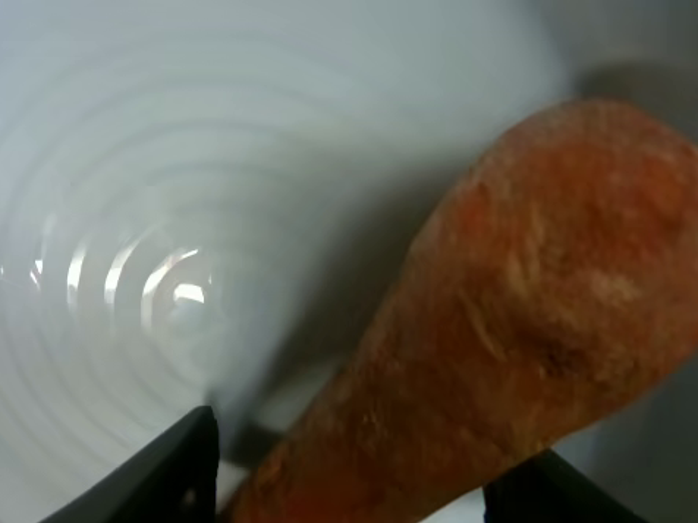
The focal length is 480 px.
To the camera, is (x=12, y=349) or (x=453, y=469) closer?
(x=453, y=469)

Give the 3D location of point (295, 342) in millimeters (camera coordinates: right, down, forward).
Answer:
(-11, 16, 94)

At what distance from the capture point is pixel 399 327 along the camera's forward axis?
0.068 metres

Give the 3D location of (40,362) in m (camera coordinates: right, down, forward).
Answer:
(-0.062, 0.020, 0.095)

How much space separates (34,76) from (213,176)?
33mm

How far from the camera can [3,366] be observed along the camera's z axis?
95mm

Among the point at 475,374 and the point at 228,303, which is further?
the point at 228,303

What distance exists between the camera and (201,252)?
0.088 meters

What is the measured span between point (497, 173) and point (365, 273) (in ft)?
0.116

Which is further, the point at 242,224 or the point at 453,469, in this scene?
the point at 242,224

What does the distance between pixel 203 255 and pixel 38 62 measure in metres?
0.041

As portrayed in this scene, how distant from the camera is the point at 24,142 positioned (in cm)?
8.2

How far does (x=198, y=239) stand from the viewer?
0.087m

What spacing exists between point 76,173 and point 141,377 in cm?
4.1

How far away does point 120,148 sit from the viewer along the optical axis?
0.269ft

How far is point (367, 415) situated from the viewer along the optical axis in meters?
0.070

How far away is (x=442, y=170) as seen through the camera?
8.5 centimetres

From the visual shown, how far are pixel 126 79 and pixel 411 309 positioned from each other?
6.0cm

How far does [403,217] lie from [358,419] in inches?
1.45

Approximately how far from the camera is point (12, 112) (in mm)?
80

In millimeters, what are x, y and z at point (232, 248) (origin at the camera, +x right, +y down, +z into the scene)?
(-22, -2, 88)
